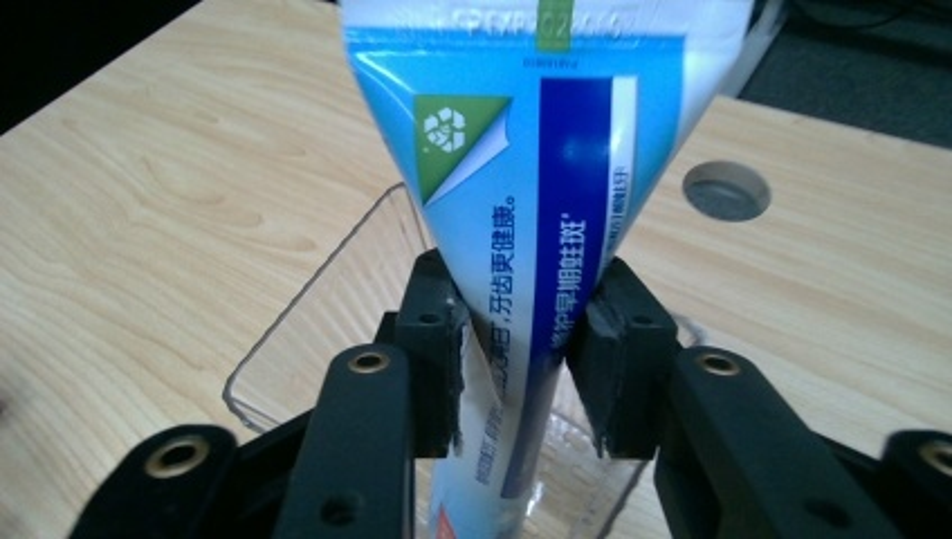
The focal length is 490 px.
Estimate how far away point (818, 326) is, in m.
0.242
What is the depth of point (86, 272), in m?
0.319
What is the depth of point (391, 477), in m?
0.051
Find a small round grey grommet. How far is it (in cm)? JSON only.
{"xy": [726, 189], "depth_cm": 30.0}
